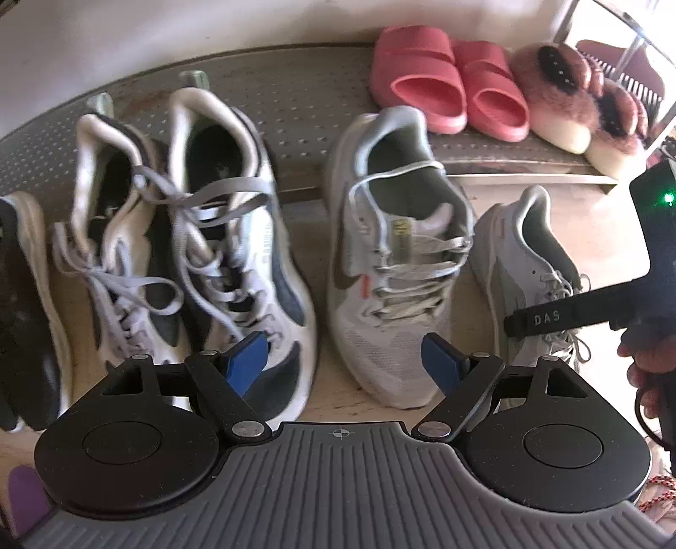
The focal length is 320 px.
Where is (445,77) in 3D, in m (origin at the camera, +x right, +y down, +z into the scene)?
(0.113, -0.211, 0.297)

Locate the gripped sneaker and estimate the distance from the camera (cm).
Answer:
[524,270], 22.8 cm

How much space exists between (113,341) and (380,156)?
0.233 metres

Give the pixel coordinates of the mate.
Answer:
(389, 262)

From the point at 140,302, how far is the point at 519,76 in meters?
0.506

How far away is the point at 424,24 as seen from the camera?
40.3 cm

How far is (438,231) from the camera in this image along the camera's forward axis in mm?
206

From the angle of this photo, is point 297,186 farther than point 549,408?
Yes

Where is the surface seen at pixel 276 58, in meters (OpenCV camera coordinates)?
(-0.097, -0.297, 0.376)

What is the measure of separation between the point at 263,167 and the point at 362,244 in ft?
0.267

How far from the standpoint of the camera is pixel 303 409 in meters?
0.214

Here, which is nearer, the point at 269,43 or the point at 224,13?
the point at 224,13

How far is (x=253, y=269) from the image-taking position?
7.16 inches

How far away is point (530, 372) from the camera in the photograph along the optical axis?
3.18 inches

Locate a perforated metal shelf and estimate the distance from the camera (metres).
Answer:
(296, 93), 0.337 metres

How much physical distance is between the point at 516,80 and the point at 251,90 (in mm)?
363

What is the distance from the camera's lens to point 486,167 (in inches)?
12.86

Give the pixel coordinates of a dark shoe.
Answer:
(25, 304)

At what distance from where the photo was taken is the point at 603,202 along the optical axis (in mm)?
416

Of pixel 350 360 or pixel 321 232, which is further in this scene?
pixel 321 232

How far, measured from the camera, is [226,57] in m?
0.370
